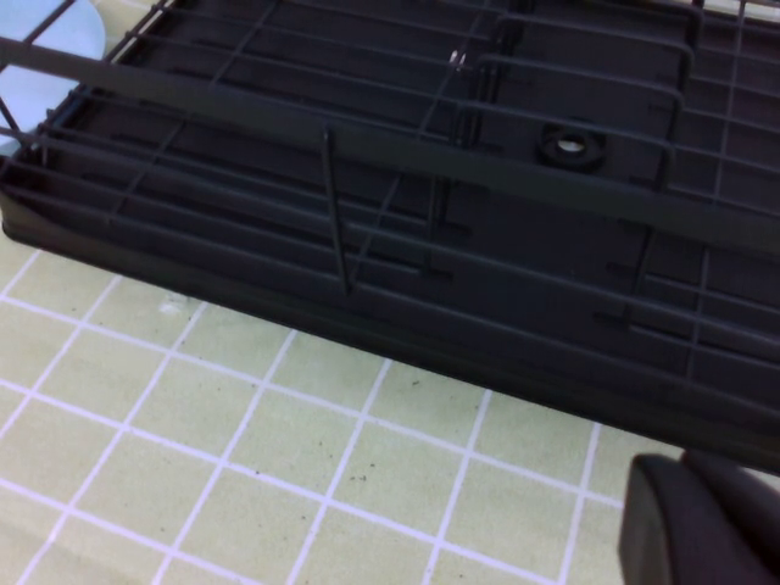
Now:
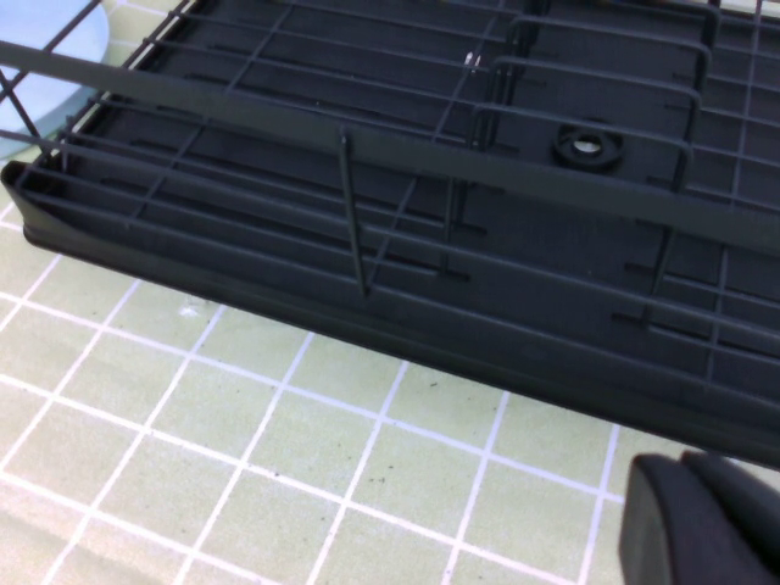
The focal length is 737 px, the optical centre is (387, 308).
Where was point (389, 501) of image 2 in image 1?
[370, 500]
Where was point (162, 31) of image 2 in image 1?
[145, 25]
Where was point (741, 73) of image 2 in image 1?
[724, 74]
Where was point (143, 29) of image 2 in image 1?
[126, 23]
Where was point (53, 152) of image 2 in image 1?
[32, 146]
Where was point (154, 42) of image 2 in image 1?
[136, 35]
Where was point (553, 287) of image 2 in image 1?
[536, 285]
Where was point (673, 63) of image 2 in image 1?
[657, 64]
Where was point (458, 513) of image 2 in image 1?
[440, 512]
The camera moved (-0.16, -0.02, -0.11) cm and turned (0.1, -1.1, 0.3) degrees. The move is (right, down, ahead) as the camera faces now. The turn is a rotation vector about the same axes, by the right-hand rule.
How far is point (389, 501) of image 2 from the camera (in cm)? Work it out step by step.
Same point in image 1: (370, 500)
Lens distortion: small
With the camera's turn undone = (370, 500) rotated by (-0.1, 1.1, -0.3) degrees = (385, 501)
Parallax in x = 385 - 389 = -4 px, too small to triangulate
Depth: about 30.0 cm
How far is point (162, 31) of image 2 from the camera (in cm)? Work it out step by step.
Same point in image 1: (145, 25)
Lens distortion: small
With the camera's turn undone = (145, 25) rotated by (-0.1, 1.1, -0.3) degrees = (159, 29)
Parallax in x = 159 - 162 = -3 px, too small to triangulate
Depth: about 45.5 cm
